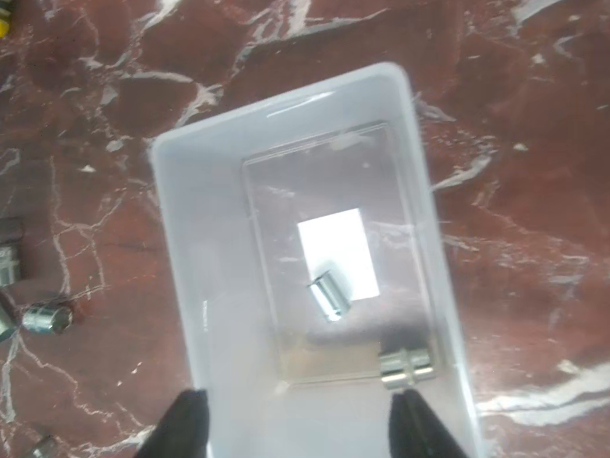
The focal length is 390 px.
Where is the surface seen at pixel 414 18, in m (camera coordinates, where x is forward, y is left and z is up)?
(0.199, -0.057, 0.104)

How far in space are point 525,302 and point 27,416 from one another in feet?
1.134

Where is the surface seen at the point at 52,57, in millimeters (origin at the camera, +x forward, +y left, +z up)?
(263, 179, 114)

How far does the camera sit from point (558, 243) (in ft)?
0.639

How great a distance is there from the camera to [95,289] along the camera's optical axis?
0.274 m

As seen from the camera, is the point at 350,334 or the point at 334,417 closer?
the point at 334,417

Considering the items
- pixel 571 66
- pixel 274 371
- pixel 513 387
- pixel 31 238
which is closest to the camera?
pixel 571 66

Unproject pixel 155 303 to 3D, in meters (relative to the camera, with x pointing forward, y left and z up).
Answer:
(0.262, 0.098, -0.044)

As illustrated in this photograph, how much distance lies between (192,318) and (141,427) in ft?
0.481

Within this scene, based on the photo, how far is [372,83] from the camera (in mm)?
147

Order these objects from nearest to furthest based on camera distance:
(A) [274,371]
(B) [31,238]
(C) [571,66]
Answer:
(C) [571,66] → (A) [274,371] → (B) [31,238]

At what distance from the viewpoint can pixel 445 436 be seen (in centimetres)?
8.1

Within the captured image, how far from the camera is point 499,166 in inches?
7.76

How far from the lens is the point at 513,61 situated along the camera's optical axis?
0.622 feet

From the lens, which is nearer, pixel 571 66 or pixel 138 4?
pixel 571 66

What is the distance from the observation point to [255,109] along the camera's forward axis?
0.152 m

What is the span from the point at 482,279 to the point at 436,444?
14.3 cm

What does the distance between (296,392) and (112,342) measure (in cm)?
13.4

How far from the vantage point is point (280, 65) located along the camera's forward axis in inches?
8.68

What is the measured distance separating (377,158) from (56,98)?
0.748 feet

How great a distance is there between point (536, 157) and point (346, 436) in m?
0.153

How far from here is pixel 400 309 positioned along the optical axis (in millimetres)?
217

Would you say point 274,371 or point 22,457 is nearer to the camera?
point 274,371
